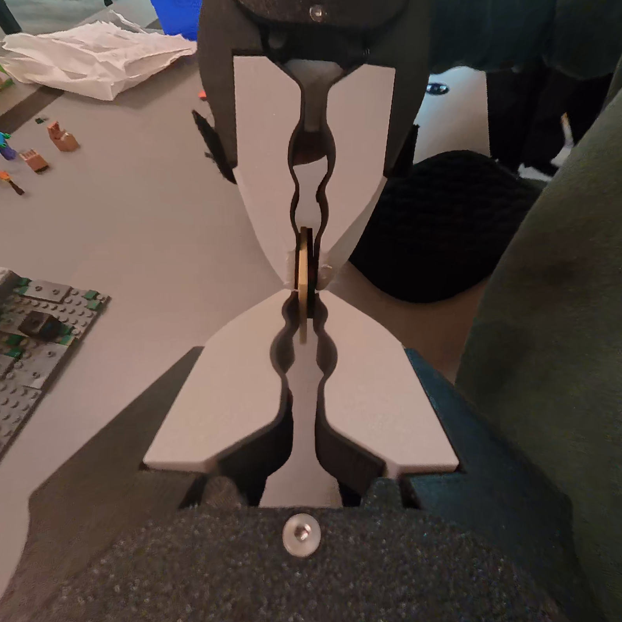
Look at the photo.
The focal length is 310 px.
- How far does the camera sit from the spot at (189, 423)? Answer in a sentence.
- The z-distance from the camera to the spot at (189, 423) is 7.0 cm.
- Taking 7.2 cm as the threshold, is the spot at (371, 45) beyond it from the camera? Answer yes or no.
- Yes
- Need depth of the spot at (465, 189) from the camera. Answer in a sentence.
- The estimated depth of the spot at (465, 189) from the camera is 28.3 cm.
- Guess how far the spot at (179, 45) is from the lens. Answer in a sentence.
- The spot at (179, 45) lies at roughly 47.4 cm from the camera.
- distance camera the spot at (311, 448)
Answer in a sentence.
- As far as I can tell, the spot at (311, 448) is 18.8 cm from the camera.
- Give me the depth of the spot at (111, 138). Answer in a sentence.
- The camera is separated from the spot at (111, 138) by 38.1 cm.
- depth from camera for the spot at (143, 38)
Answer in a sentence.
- In camera coordinates, the spot at (143, 38) has a depth of 51.3 cm.
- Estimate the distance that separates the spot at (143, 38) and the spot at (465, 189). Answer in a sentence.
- A straight line from the spot at (143, 38) to the spot at (465, 189) would be 57.1 cm long.
